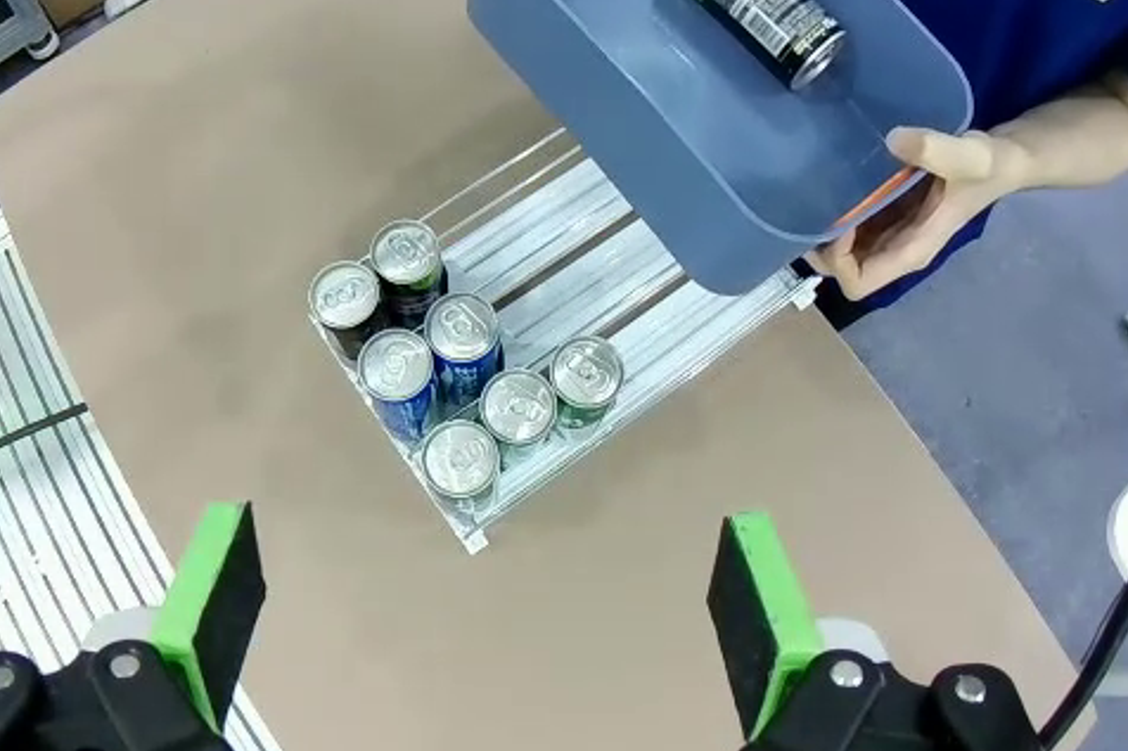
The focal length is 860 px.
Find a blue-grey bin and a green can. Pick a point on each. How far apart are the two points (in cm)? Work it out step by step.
Blue-grey bin: pixel (546, 3), depth ~ 44.0 cm
Green can: pixel (586, 363), depth ~ 57.8 cm
Offset across the image ~ 20.7 cm
Depth offset = 57.8 - 44.0 = 13.8 cm
Total distance = sqrt(offset across the image**2 + depth offset**2) = sqrt(20.7**2 + 13.8**2) = 24.9 cm
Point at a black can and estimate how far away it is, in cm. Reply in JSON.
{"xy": [771, 15], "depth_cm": 48.2}
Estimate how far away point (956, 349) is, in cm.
166.8
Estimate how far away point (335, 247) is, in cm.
77.0
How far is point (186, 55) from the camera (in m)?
0.857
